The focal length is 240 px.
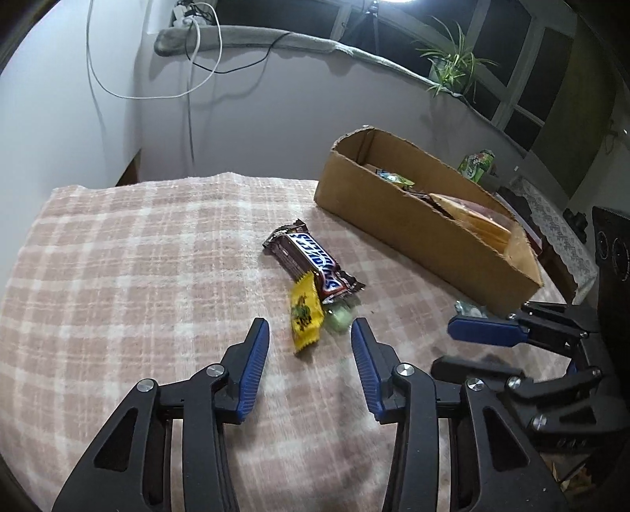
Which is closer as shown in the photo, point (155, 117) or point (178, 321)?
point (178, 321)

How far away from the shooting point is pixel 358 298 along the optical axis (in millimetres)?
175

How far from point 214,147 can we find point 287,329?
57.8cm

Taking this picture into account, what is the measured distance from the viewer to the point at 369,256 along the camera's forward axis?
208 mm

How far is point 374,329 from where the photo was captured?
0.529 ft

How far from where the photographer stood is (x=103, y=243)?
0.142 meters

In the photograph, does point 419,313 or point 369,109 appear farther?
point 369,109

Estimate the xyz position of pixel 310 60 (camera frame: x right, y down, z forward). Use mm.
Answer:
(-1, -477, 428)

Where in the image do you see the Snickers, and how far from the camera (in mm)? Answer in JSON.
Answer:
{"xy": [313, 263], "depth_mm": 160}

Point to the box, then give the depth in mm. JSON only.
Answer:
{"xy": [413, 228], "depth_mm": 192}

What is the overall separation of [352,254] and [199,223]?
130 millimetres

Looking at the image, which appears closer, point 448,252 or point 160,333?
point 160,333

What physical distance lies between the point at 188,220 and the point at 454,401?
20.8 cm

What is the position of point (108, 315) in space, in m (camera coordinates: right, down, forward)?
(-0.130, 0.034, 0.113)

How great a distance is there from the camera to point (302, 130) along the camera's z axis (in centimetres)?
57.7

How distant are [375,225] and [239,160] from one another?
52.0cm

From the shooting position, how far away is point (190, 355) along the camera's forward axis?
117 millimetres

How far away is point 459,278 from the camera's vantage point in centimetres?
20.1

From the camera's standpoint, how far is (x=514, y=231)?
0.249 metres

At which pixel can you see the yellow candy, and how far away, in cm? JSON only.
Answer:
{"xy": [304, 315], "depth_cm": 13.6}
